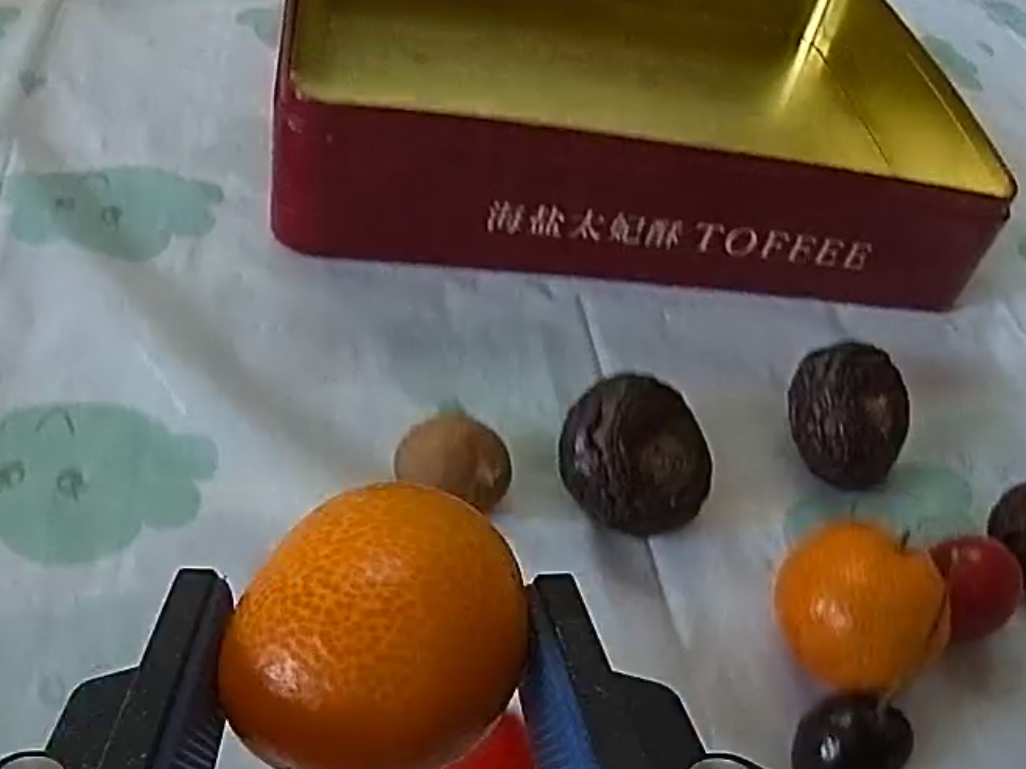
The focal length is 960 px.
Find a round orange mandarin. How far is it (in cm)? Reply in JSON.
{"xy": [375, 635], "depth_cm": 10.1}
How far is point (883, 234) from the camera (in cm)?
25.7
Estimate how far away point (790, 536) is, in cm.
22.2
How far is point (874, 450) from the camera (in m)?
0.222
